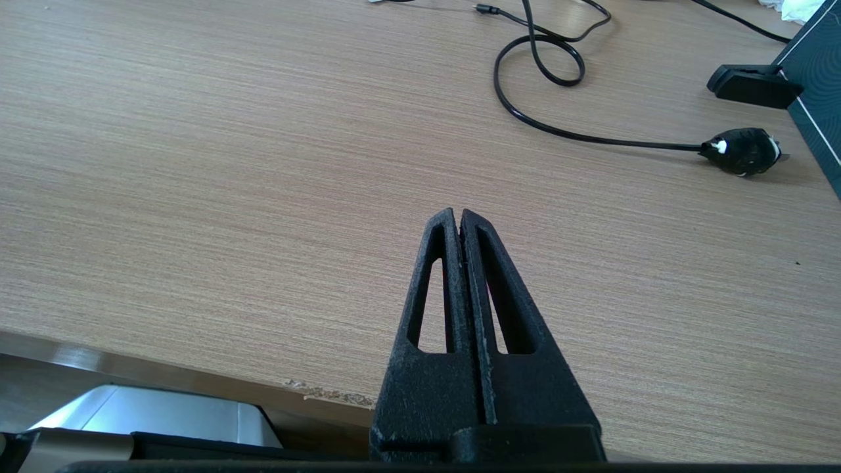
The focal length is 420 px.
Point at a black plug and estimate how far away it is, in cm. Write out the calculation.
Position in the image: (743, 150)
Edge pixels: (735, 129), (745, 176)
Size in the image = √((745 − 735)² + (176 − 129)²) = 48 px
Real size ≈ 3.4 cm
Depth = focal length × real size ÷ size in the image = 420 × 3.4 ÷ 48 = 29.8 cm
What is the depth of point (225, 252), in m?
0.22
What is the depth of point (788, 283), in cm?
24.2
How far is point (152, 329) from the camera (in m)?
0.19
